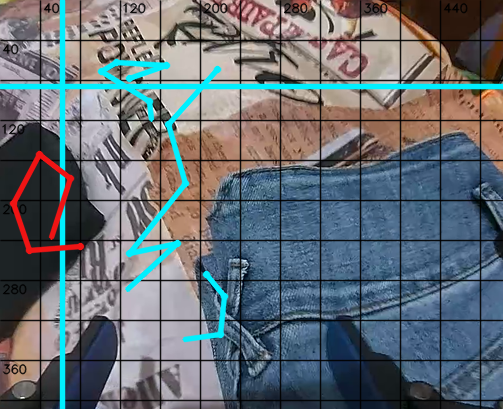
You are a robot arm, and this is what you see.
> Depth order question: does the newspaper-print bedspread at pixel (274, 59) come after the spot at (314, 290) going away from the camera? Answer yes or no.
Yes
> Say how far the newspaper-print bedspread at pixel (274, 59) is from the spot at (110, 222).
Approx. 8.8 inches
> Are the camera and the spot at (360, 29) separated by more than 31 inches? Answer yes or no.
No
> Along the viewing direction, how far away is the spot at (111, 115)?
Approx. 12.0 inches
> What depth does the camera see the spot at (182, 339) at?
Approx. 6.2 inches
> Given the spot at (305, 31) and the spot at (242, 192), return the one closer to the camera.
The spot at (242, 192)
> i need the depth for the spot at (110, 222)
Approx. 9.8 inches
